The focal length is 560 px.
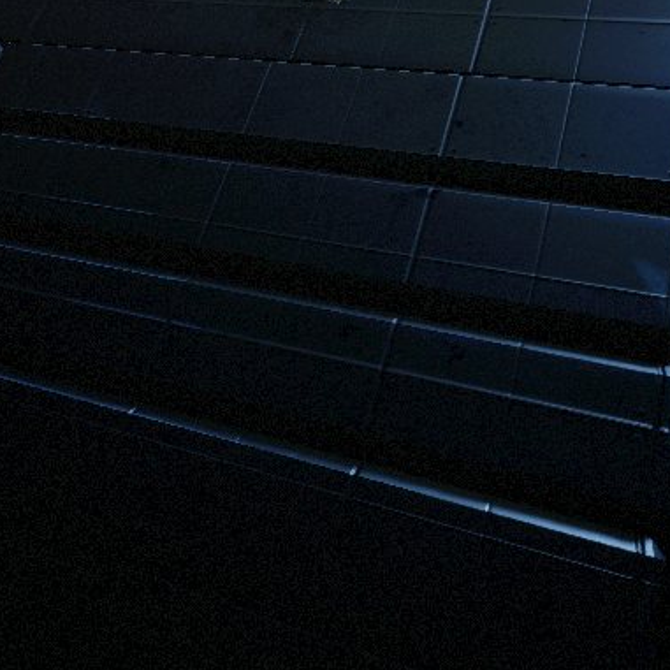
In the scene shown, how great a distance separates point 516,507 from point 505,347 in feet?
2.87

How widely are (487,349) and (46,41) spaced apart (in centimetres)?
513

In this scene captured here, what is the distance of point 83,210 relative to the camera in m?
4.36

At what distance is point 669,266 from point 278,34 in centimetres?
363

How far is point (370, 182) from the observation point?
3.78m

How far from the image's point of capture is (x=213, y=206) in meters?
4.05

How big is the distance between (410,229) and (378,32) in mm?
1991

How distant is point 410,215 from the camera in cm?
361

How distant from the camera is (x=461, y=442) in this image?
121 inches

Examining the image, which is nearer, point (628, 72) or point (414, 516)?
point (414, 516)

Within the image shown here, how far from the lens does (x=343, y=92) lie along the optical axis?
13.4ft

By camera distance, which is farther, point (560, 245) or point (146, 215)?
point (146, 215)

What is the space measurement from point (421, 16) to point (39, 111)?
128 inches

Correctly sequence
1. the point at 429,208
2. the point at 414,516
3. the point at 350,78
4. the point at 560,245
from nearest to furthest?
the point at 414,516
the point at 560,245
the point at 429,208
the point at 350,78

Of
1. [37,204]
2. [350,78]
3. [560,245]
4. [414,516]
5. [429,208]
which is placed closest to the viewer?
[414,516]

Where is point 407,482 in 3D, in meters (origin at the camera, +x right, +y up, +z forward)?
(0.41, -0.81, 3.11)

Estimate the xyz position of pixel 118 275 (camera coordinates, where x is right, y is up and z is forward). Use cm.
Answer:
(-149, 42, 407)

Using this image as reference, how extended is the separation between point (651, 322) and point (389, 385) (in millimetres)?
1512

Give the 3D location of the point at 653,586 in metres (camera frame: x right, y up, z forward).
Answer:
(1.54, -1.21, 2.62)

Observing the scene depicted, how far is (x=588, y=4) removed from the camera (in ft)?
13.2

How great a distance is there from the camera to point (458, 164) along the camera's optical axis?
12.1 ft

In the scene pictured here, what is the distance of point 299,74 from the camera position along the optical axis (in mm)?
4254

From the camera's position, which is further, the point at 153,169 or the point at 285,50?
the point at 285,50
